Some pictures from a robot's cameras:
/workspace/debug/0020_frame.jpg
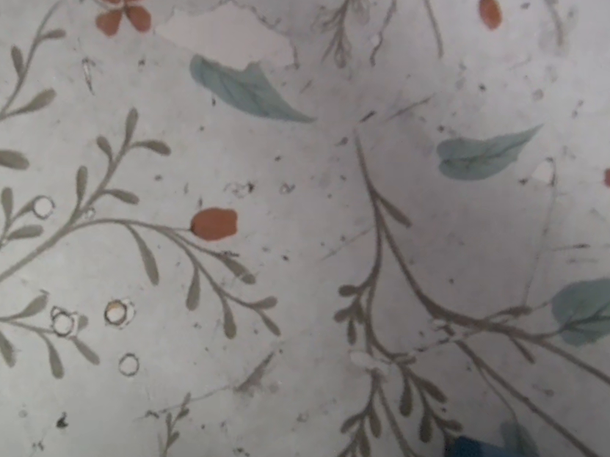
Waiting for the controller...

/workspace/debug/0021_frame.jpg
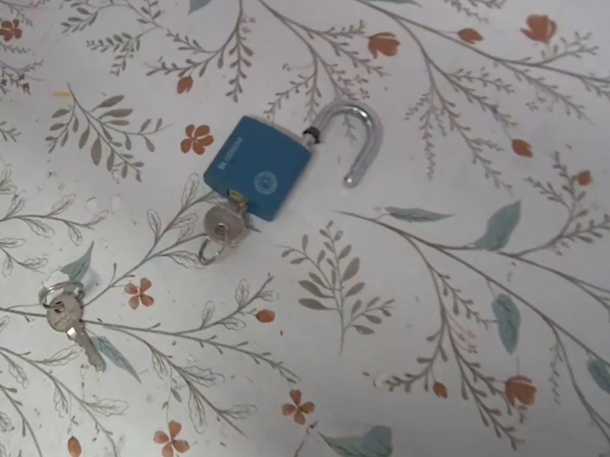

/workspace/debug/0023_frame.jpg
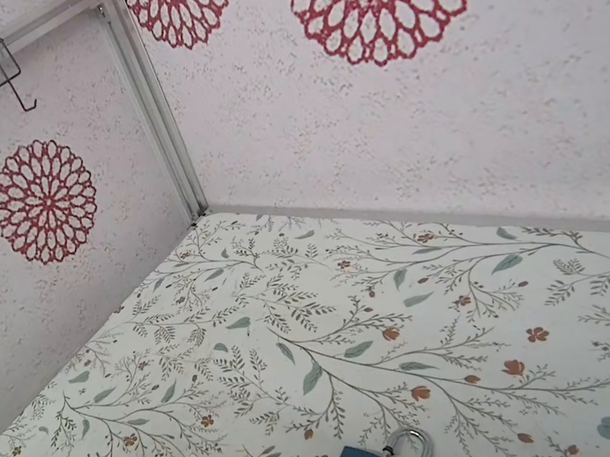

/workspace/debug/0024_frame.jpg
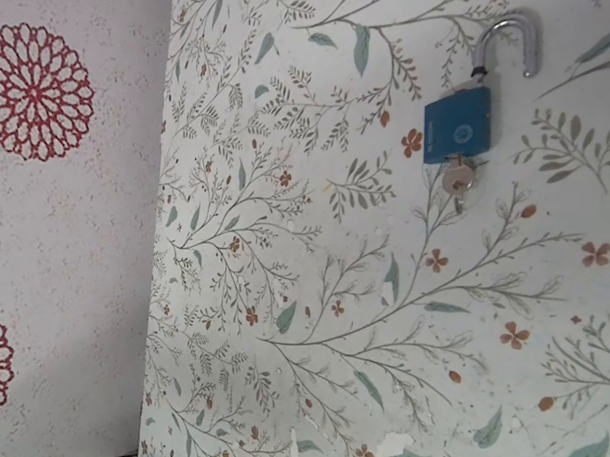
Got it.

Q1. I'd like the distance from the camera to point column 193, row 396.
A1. 0.543 m.

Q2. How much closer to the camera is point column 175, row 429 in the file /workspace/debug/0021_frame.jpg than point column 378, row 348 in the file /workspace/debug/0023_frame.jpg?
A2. 0.320 m.

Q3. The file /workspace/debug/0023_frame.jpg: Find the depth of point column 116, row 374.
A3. 0.576 m.

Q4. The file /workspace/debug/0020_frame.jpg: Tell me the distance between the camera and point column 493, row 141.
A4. 0.141 m.

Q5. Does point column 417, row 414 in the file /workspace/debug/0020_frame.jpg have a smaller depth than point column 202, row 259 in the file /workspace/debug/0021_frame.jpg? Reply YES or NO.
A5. YES.

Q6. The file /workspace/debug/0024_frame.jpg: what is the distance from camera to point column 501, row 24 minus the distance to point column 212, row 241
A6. -0.213 m.

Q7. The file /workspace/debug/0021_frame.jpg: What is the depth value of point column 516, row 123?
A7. 0.273 m.

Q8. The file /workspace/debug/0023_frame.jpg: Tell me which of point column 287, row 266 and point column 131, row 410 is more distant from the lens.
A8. Point column 287, row 266.

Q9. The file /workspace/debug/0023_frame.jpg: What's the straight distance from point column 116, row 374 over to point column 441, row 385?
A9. 0.369 m.

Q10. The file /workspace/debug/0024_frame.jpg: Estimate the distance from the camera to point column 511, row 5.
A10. 0.344 m.

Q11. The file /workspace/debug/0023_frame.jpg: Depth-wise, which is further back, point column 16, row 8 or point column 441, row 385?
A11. Point column 16, row 8.

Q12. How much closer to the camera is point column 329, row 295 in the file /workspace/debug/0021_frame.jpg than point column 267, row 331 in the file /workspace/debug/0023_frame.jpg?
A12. 0.346 m.

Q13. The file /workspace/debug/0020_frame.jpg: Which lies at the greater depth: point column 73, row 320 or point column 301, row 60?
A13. Point column 301, row 60.

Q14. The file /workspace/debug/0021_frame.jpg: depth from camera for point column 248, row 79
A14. 0.265 m.

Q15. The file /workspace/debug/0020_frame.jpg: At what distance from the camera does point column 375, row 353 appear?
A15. 0.124 m.

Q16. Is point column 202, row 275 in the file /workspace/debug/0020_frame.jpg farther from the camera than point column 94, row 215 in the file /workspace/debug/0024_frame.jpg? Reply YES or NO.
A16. NO.

